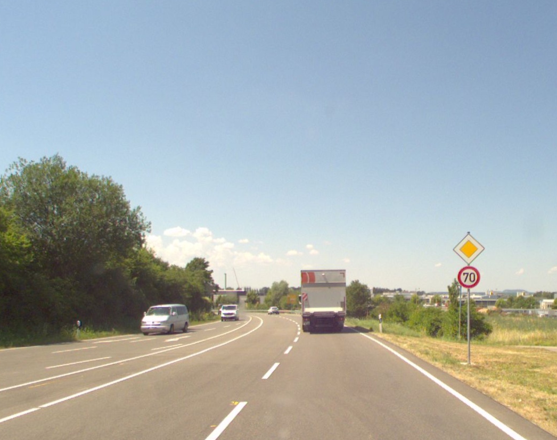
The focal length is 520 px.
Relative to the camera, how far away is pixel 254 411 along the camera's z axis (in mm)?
7135

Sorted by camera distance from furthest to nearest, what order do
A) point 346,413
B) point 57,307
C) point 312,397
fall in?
point 57,307 → point 312,397 → point 346,413

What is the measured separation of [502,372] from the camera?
10637 millimetres

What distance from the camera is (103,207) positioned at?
36.3 m

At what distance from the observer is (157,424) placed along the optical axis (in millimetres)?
6469

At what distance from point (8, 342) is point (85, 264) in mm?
12294

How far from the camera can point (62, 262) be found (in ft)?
127

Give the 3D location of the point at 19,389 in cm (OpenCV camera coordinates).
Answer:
(-508, 334, 1035)

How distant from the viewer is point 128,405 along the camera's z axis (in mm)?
8006

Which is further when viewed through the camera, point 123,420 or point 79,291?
point 79,291

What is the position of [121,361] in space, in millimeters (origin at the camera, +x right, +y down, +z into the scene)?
(-4623, 4184, 15350)

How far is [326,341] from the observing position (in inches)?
815

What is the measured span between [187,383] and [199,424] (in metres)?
3.99

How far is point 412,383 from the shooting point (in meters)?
9.06

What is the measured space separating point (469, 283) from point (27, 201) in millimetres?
35019

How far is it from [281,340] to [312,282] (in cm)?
618

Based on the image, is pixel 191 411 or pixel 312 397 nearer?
pixel 191 411

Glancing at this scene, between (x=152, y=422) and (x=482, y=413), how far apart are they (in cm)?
439

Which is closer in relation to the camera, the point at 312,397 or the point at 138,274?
the point at 312,397

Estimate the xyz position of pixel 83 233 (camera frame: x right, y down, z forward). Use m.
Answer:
(-12.63, 1.13, 35.52)

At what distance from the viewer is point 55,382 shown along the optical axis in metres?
11.2

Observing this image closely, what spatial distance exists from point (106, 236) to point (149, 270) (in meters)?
9.81

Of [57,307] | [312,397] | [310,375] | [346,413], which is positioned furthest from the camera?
[57,307]
